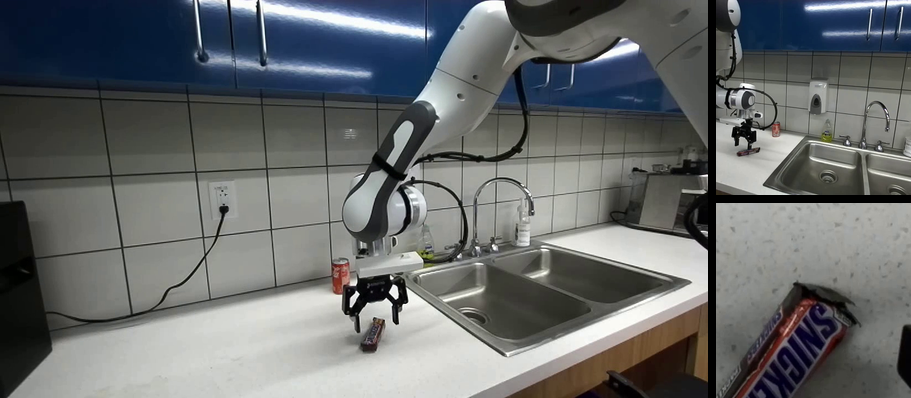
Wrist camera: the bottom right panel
<question>Does the camera see the snack bar at (786,362) from a shorter distance than the point at (891,325)?</question>
<answer>Yes.</answer>
<question>What is the Euclidean distance between the point at (838,220) and the snack bar at (786,362)?</question>
<answer>0.073 m.</answer>
<question>how far apart the point at (891,325) and the point at (851,383)</question>
<answer>0.037 m.</answer>
<question>Is the point at (783,315) farther from the camera than the point at (851,383)?</question>
<answer>No.</answer>
<question>For the log: distance between the point at (783,315) and the point at (737,376)?</question>
<answer>0.038 m.</answer>
